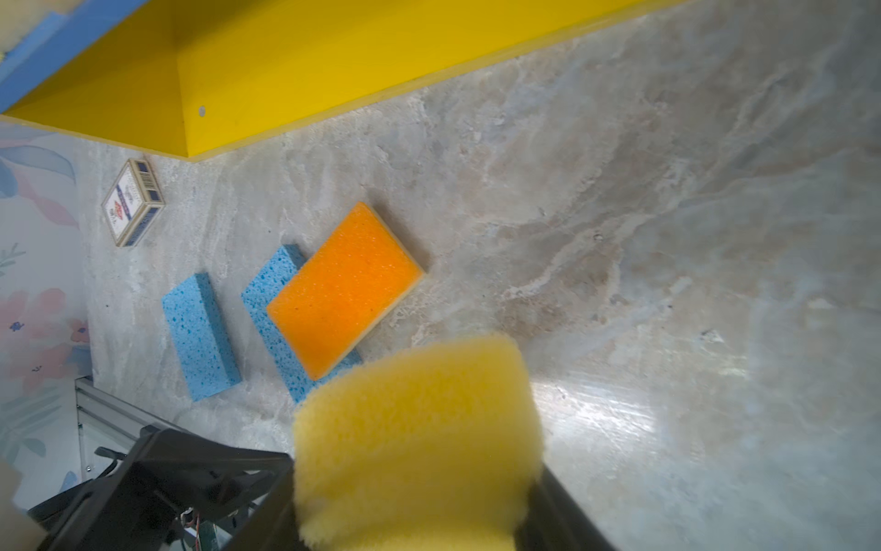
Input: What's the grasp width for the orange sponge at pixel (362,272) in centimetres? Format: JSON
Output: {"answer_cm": 7.0}
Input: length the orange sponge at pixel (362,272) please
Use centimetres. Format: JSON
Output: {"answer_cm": 11.6}
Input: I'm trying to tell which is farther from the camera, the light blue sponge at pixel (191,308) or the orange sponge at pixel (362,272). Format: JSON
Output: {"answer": "light blue sponge"}
